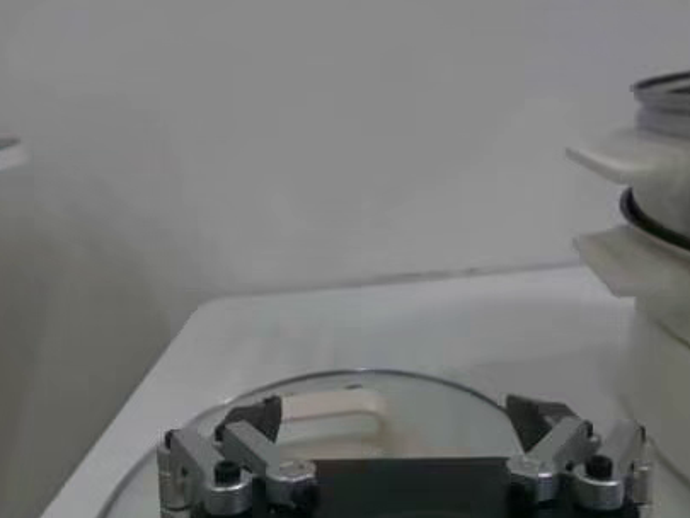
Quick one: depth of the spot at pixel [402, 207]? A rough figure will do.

64 cm.

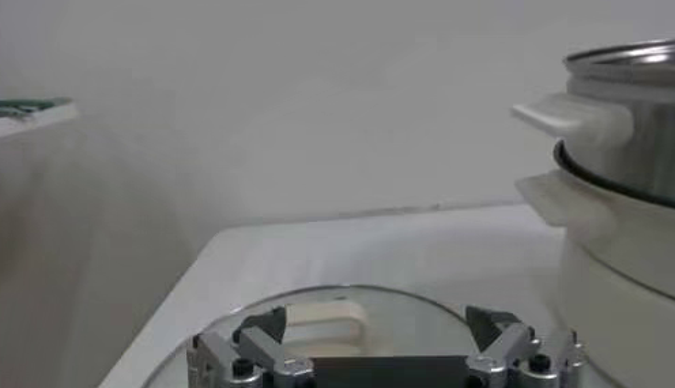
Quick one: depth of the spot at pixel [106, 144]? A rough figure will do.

66 cm.

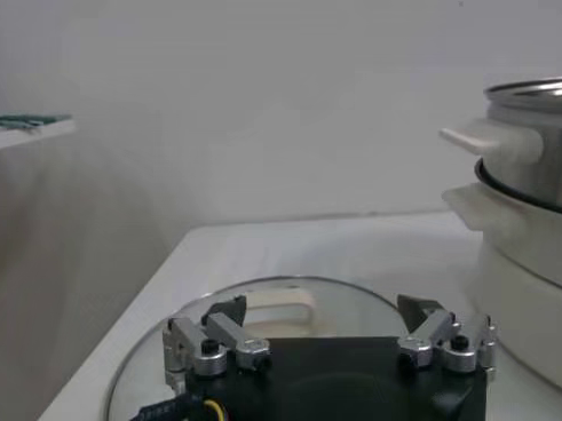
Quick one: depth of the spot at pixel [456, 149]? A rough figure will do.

60 cm.

